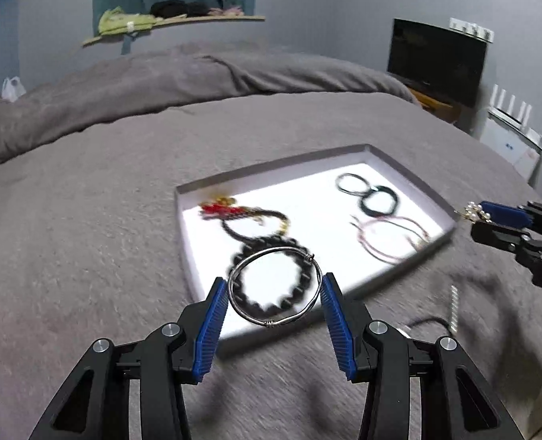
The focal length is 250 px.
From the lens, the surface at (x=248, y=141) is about 422 millimeters away.
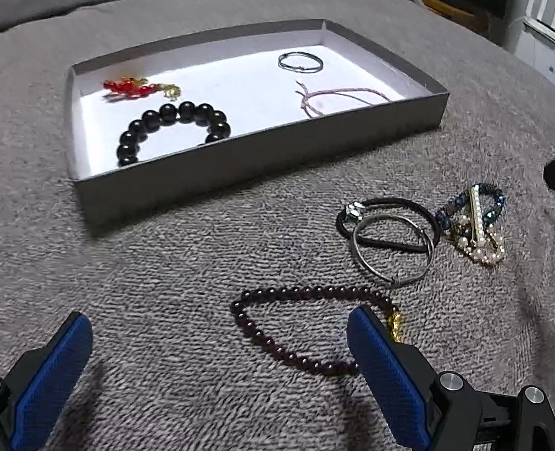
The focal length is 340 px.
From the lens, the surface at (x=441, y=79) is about 358 millimeters away.
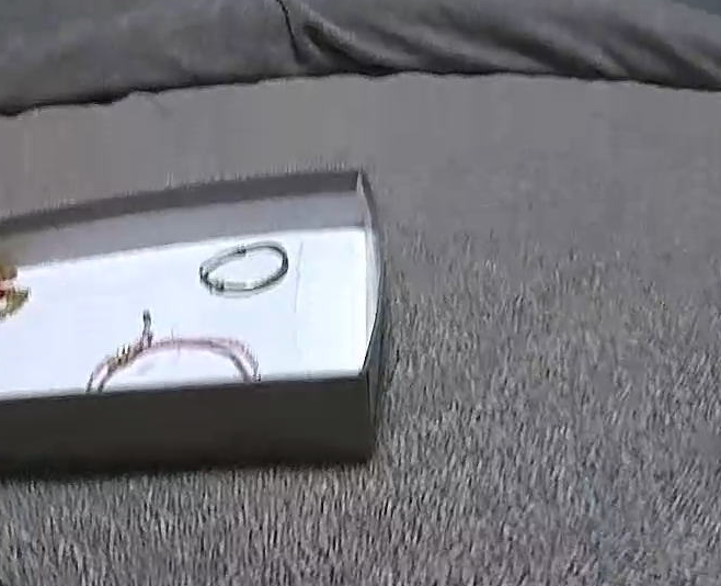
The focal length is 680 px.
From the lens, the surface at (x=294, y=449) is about 220 millimeters away.
